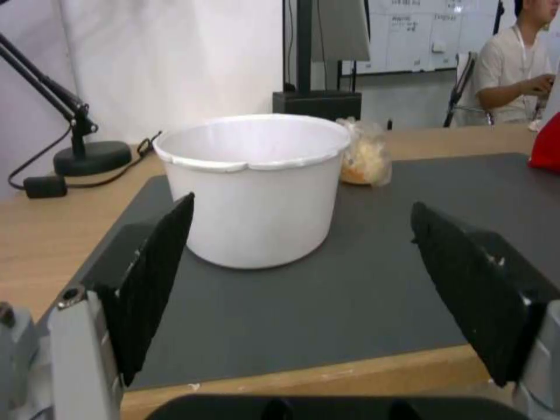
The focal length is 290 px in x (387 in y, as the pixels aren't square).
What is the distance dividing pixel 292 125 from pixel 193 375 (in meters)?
0.297

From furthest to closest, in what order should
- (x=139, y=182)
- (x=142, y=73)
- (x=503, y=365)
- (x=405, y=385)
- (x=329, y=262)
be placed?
(x=142, y=73) → (x=139, y=182) → (x=329, y=262) → (x=405, y=385) → (x=503, y=365)

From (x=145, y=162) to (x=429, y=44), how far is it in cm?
297.2

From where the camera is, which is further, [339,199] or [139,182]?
[139,182]

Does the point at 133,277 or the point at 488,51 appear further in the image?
the point at 488,51

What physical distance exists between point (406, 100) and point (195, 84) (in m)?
2.842

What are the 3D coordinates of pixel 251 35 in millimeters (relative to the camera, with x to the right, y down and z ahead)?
(-74, -333, 729)

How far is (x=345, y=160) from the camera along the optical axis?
42.5 centimetres

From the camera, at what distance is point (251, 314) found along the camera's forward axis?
0.242 metres

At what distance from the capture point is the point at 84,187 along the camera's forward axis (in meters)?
0.498

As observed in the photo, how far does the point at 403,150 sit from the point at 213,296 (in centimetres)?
53.9

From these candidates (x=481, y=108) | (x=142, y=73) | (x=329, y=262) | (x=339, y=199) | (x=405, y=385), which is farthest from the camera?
(x=481, y=108)

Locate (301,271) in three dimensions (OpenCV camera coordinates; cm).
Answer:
(2.1, 4.7, 28.8)

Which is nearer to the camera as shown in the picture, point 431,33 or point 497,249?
point 497,249

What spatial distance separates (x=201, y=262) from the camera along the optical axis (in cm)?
30.3

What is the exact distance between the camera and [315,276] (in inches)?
11.09

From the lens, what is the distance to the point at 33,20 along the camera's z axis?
64.1cm

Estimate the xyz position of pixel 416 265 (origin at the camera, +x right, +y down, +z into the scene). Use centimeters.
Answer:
(13.9, 4.3, 29.0)

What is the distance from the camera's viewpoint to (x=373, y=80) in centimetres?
292.5

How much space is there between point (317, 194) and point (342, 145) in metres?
0.044

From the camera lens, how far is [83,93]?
0.728 meters

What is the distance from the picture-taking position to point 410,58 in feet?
9.030

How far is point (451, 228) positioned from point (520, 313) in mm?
29
